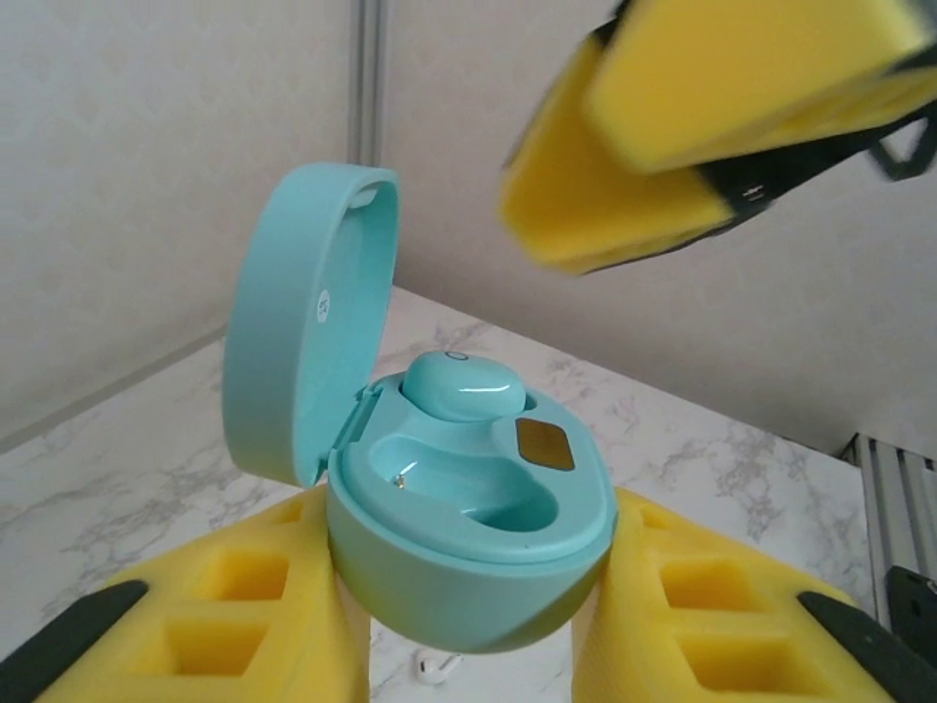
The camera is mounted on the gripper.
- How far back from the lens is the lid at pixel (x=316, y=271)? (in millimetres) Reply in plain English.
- Its depth is about 63 millimetres.
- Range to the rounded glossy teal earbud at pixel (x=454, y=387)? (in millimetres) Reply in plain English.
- The depth is 92 millimetres.
